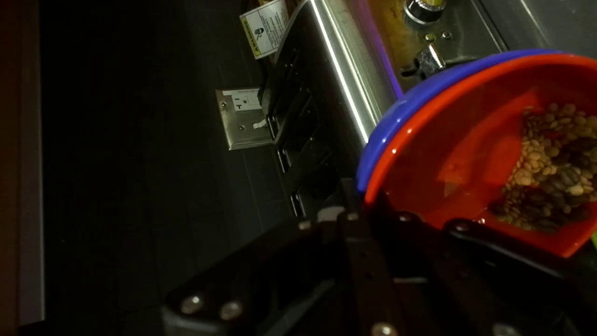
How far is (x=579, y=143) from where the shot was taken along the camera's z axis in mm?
167

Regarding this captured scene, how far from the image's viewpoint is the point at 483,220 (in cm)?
20.2

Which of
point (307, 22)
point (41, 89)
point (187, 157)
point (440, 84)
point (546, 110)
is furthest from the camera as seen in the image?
point (187, 157)

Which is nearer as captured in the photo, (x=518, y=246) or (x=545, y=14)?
(x=518, y=246)

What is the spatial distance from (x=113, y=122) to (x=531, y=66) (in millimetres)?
491

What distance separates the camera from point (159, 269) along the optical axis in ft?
1.362

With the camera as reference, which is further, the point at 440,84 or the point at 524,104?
the point at 524,104

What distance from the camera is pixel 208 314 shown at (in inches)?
3.22

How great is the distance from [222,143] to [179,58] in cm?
16.7

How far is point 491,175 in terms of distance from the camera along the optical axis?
0.639 feet

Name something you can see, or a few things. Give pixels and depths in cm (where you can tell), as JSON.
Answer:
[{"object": "blue bowl", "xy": [397, 110]}, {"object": "red bowl", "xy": [447, 135], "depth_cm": 17.7}]

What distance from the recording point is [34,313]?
0.309m

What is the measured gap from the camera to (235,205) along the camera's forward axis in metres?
0.478

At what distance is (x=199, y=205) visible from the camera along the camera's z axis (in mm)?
463

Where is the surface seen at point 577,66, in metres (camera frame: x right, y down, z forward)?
(0.106, -0.039, 0.130)

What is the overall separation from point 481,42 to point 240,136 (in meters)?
0.337

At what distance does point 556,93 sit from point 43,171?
1.443 ft

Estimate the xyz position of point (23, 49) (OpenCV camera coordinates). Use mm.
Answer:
(-322, -138, 399)
